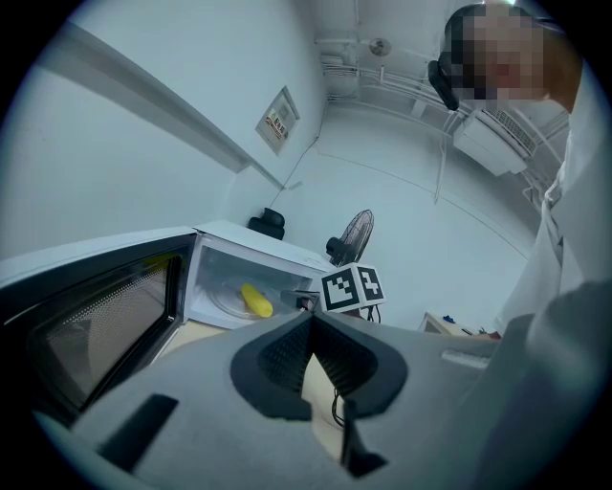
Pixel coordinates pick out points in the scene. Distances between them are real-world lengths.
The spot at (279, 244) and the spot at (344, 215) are 130 centimetres apart.
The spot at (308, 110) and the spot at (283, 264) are 195 centimetres apart.
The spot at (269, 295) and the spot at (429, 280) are 182 centimetres apart.
